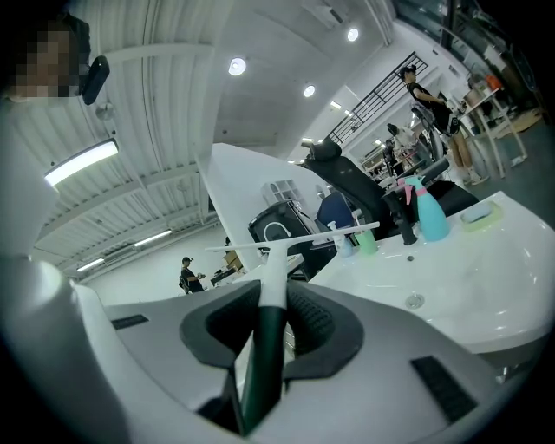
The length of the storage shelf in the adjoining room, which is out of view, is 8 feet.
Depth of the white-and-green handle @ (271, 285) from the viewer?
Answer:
0.10 meters
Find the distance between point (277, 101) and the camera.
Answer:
4.05 meters
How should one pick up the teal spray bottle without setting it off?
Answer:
Grip its body, avoiding the trigger.
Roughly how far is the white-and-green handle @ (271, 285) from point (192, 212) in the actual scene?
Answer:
4.02 meters
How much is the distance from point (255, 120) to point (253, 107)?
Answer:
0.57 meters
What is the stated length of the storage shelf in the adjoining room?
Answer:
The storage shelf is stated to be 8 feet long.
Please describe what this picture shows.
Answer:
A wide-angle view from a gripper shows a tool with a white and dark green handle in front of a white basin with bottles beside it, in a large bright indoor space with people in the background.
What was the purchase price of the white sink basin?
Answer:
The photo cannot show its price.
